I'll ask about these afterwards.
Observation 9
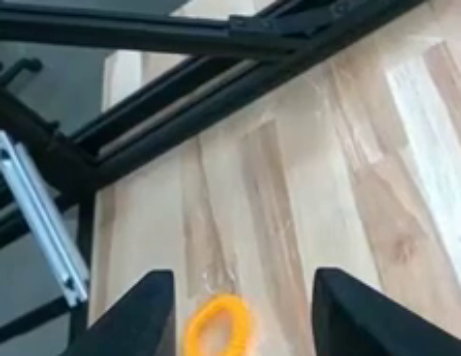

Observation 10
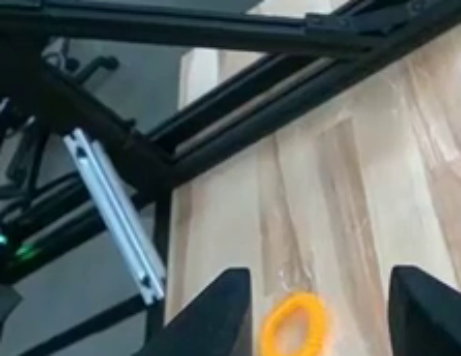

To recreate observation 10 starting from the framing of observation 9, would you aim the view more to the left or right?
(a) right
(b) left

b

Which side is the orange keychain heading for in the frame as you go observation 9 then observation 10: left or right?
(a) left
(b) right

b

